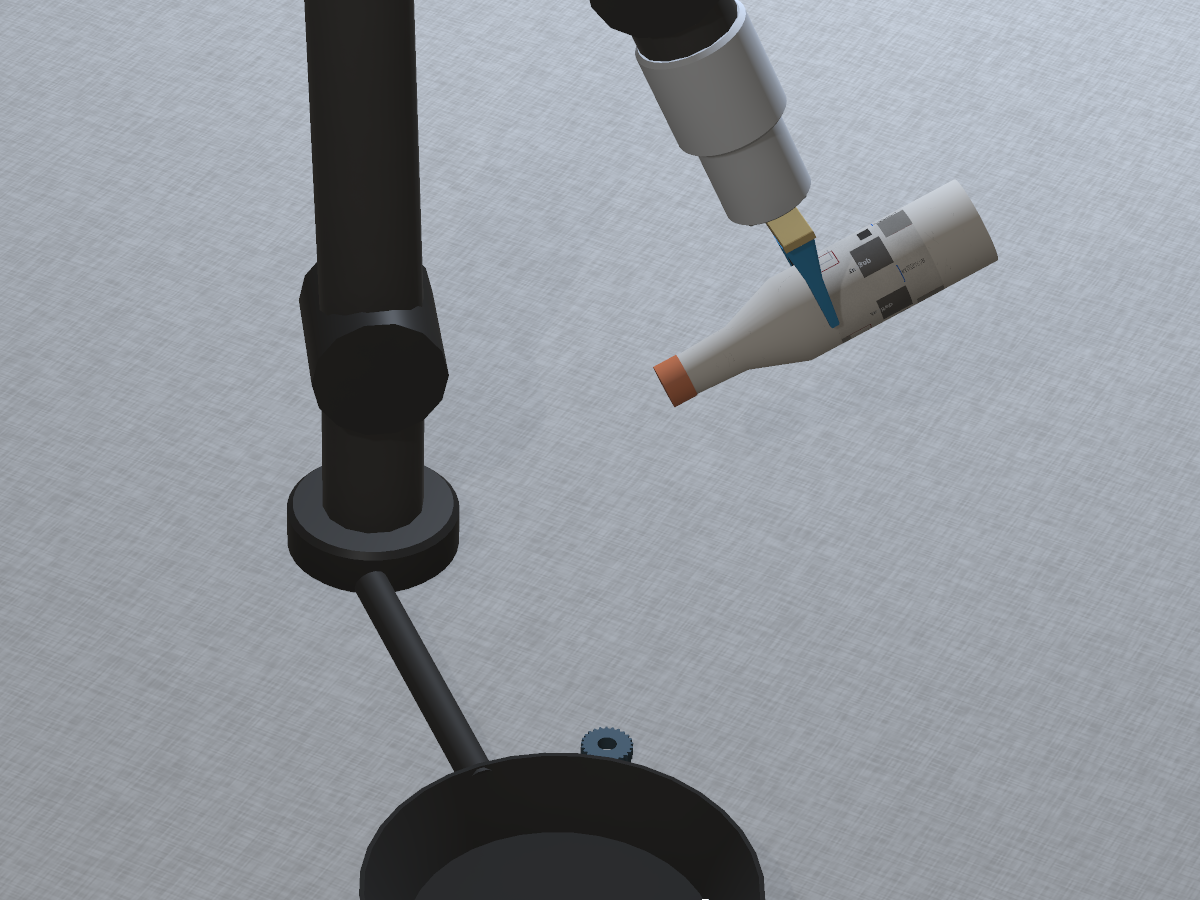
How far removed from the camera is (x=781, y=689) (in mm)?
2743

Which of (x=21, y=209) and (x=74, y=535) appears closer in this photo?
(x=74, y=535)

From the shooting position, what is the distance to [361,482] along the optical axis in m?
2.780

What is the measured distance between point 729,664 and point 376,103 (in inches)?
17.38

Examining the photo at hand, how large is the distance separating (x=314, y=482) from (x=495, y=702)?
0.223 m

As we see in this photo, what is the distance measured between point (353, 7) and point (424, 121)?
2.332 feet

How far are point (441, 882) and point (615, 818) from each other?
0.381ft

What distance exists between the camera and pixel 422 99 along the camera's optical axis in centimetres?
329.9

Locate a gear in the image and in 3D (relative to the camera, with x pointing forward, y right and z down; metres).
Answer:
[608, 741], at (2.687, 0.005, 0.183)

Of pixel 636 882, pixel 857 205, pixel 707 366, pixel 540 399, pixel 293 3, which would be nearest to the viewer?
pixel 636 882

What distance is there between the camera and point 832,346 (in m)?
2.776

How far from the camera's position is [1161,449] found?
2963mm

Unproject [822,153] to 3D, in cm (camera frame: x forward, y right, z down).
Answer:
(325.5, 16.9, -22.6)

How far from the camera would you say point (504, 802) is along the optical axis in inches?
102.85

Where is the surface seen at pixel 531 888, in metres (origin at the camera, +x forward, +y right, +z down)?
(2.579, -0.041, 0.265)

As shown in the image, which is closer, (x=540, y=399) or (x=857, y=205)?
(x=540, y=399)

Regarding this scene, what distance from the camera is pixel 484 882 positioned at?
101.66 inches

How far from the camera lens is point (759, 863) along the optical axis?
254.2 centimetres
